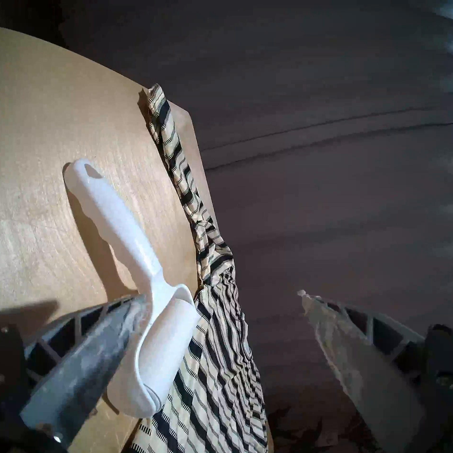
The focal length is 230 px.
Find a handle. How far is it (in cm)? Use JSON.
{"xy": [116, 224], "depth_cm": 15.7}
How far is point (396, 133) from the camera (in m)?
0.939
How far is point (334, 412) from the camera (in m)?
1.470
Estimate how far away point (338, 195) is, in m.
1.060
